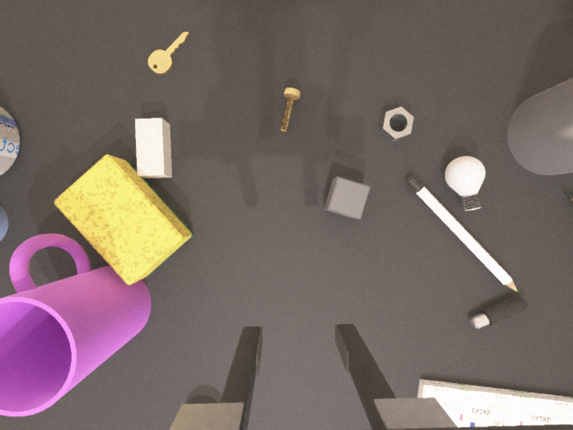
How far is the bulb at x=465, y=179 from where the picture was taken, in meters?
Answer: 0.271 meters
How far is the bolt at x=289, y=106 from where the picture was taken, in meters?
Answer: 0.288 meters
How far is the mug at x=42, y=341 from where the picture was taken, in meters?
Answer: 0.251 meters
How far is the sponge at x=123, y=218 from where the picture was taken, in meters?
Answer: 0.261 meters
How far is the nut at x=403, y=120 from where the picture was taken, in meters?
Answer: 0.291 meters
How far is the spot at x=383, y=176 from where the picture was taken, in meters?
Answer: 0.299 meters
